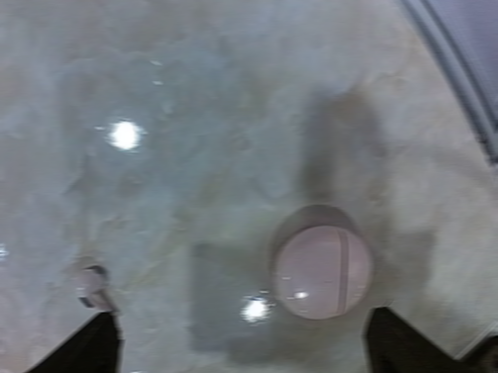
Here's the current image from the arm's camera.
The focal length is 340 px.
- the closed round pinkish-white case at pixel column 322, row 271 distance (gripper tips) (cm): 7.4
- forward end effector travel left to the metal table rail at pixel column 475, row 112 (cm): 10.6
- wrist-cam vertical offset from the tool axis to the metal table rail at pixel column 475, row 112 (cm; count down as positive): -4.1
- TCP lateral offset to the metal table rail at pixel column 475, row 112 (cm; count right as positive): 14.6
